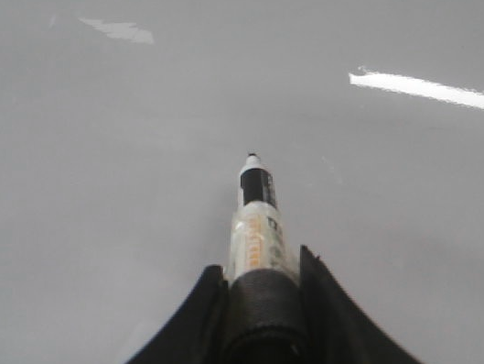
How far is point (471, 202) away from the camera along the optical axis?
20.9 centimetres

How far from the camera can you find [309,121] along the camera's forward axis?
0.226m

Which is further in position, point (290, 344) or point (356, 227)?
point (356, 227)

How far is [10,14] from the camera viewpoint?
270mm

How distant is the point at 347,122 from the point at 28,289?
0.219m

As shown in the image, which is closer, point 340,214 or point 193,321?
point 193,321

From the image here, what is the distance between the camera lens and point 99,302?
0.273m

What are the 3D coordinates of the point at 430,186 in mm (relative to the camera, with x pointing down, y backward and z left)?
(2, -214, -90)

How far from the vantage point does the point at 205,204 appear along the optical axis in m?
0.247

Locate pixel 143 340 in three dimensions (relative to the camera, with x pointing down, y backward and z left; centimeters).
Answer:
(9.3, -27.0, 5.7)

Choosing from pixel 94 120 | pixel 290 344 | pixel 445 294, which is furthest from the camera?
pixel 94 120

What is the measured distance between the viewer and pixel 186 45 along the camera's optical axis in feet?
0.787

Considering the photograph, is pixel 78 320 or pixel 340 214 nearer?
pixel 340 214

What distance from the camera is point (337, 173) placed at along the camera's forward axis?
225 mm

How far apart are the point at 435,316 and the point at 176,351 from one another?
0.181 metres

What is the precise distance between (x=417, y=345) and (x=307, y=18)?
0.170 meters

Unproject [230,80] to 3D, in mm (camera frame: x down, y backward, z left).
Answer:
(-53, -235, 6)

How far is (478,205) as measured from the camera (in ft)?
0.685

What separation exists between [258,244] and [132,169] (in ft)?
0.473

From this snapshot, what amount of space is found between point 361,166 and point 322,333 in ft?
0.490

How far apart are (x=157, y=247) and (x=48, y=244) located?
2.83 inches

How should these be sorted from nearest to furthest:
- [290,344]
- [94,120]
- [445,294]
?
1. [290,344]
2. [445,294]
3. [94,120]

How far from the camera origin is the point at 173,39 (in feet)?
0.792
